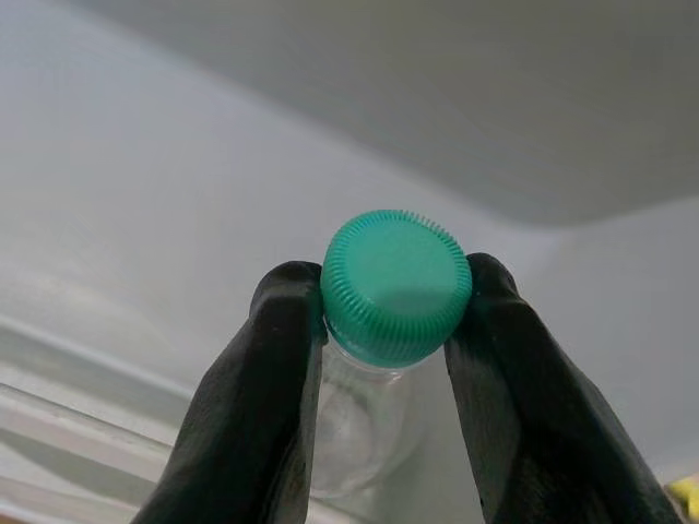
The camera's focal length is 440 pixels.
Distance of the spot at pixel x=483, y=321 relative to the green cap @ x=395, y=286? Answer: Close to 1.7 centimetres.
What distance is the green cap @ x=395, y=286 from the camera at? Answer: 8.3 centimetres from the camera.
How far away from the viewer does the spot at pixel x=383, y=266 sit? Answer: Around 8.5 centimetres.
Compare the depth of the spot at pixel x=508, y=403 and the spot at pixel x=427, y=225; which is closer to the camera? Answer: The spot at pixel x=508, y=403 sits closer.
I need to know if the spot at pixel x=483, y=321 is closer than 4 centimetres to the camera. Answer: no
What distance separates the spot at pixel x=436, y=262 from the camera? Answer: 8.6 centimetres from the camera.
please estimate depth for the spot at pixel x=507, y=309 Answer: I'd estimate 7.5 centimetres.
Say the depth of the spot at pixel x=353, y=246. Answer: I'd estimate 8.7 centimetres.
